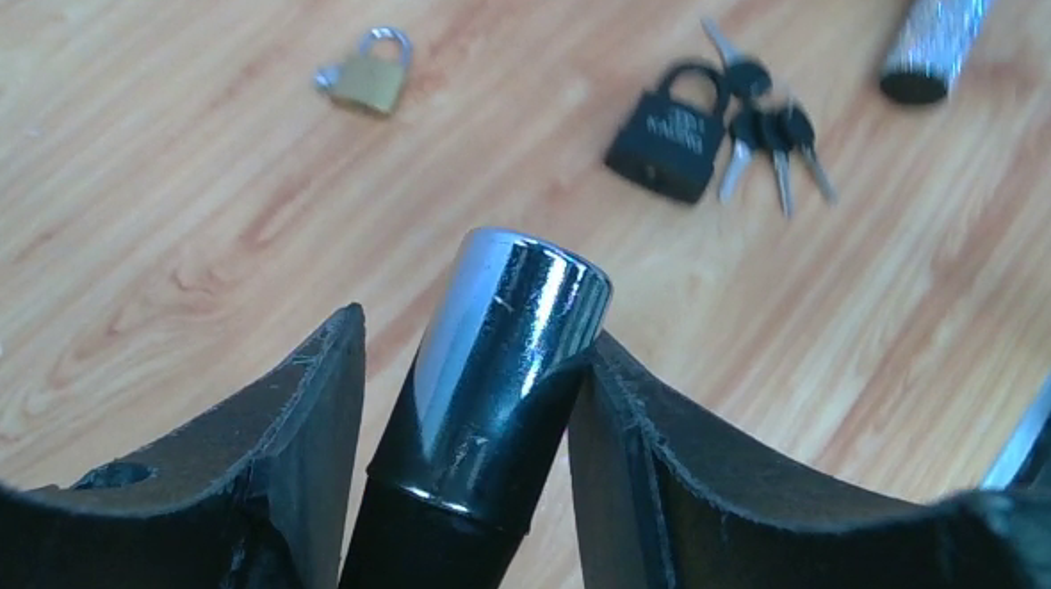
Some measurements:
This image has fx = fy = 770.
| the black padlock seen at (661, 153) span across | 49 millimetres |
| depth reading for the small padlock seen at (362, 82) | 441 millimetres |
